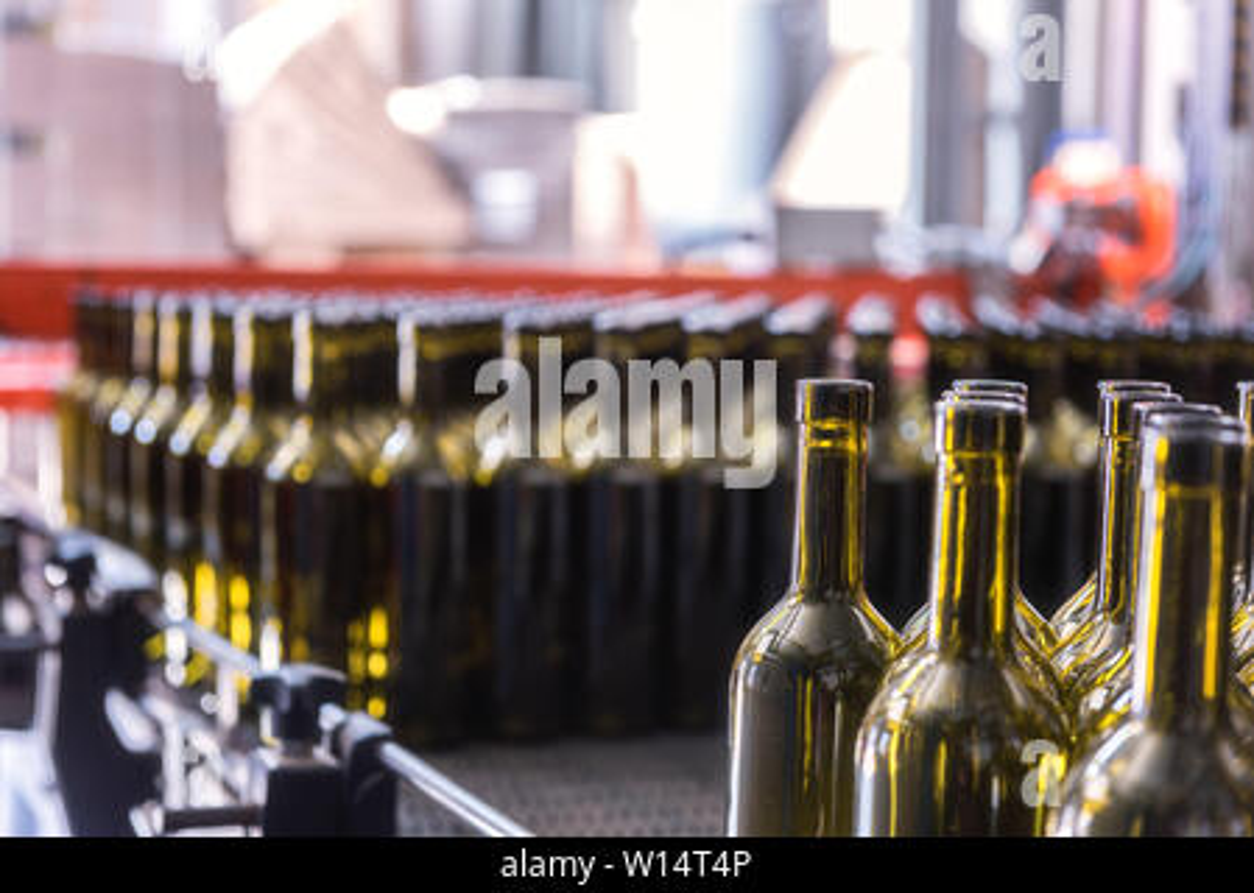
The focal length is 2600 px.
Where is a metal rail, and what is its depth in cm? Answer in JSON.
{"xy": [437, 785], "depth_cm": 122.2}
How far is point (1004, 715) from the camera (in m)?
1.07
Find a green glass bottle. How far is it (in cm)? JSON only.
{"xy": [811, 643], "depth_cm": 117.7}
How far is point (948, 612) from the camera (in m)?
1.06
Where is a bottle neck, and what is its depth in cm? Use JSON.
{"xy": [1185, 604], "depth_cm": 93.2}
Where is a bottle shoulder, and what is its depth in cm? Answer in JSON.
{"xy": [967, 699], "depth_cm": 107.2}
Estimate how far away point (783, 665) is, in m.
1.18
